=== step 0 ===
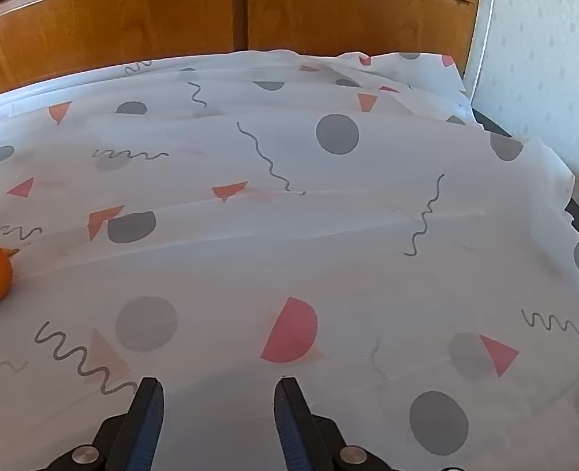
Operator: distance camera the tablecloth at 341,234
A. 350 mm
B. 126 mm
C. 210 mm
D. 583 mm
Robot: C
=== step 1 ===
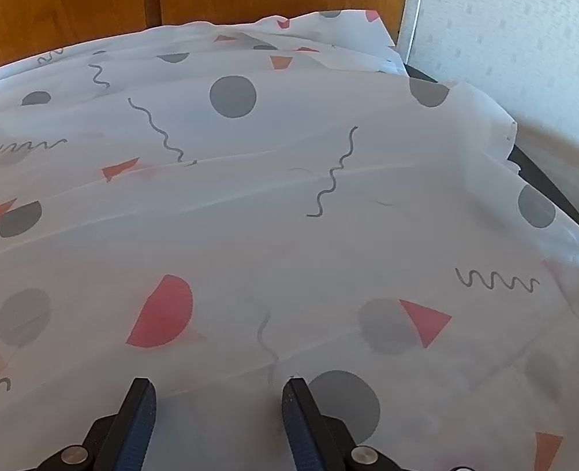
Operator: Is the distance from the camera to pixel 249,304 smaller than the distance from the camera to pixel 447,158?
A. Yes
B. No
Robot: A
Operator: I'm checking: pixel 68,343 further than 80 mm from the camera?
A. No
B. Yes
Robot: B
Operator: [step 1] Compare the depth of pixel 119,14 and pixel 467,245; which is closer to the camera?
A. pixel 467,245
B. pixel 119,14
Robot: A
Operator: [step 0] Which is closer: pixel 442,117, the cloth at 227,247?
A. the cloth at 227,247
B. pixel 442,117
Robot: A
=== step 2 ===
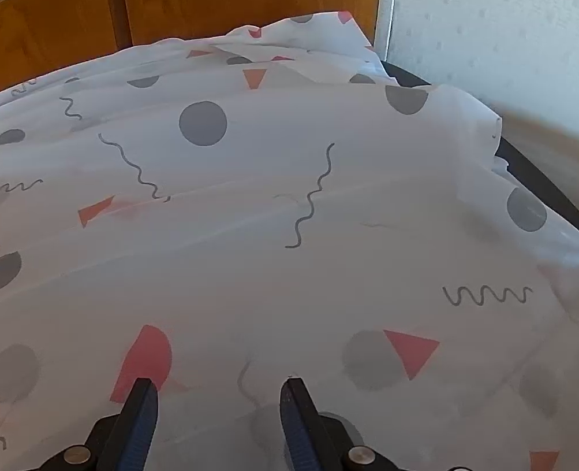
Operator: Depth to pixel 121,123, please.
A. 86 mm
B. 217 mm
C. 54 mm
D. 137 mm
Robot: B
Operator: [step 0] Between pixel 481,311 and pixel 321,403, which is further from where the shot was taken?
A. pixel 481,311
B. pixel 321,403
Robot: A
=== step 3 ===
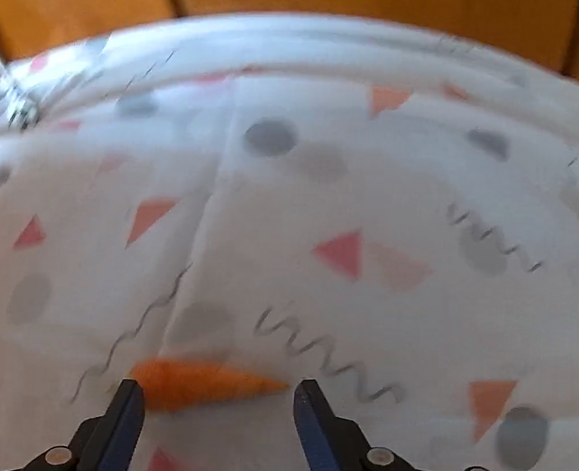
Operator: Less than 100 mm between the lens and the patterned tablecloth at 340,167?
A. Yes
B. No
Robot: B
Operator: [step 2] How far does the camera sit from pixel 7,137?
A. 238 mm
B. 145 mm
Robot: A
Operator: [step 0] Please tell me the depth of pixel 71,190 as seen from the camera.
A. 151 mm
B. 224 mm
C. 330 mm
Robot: B
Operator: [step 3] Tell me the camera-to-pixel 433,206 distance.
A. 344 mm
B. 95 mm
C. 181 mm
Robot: C
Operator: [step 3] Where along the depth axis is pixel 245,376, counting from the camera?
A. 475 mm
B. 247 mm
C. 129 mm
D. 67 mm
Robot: C
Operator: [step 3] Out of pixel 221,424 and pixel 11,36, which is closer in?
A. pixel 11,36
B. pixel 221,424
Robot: B
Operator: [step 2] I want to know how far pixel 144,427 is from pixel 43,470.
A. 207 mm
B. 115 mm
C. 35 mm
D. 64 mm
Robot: C
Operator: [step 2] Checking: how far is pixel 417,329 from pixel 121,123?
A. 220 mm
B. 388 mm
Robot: A
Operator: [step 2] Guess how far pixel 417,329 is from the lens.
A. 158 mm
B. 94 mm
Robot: A
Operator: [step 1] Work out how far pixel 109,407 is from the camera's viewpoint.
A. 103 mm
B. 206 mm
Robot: A
